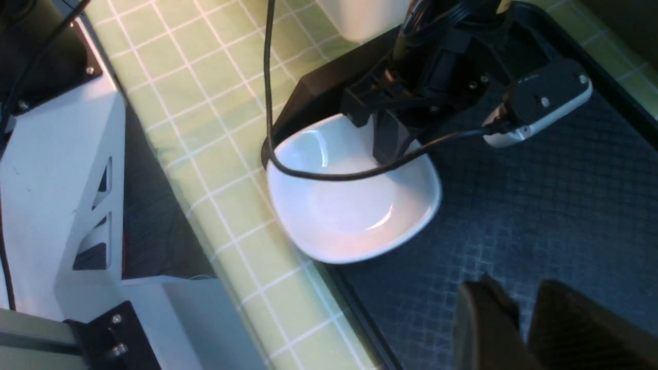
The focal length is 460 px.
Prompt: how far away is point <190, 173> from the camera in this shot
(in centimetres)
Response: Approx. 39.8 centimetres

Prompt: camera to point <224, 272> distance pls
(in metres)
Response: Approx. 0.369 metres

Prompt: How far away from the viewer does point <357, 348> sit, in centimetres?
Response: Approx. 34.3 centimetres

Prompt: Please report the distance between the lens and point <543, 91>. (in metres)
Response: Approx. 0.273 metres

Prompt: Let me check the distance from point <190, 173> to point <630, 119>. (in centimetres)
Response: Approx. 37.5 centimetres

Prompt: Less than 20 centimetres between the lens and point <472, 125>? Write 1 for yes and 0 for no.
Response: 0

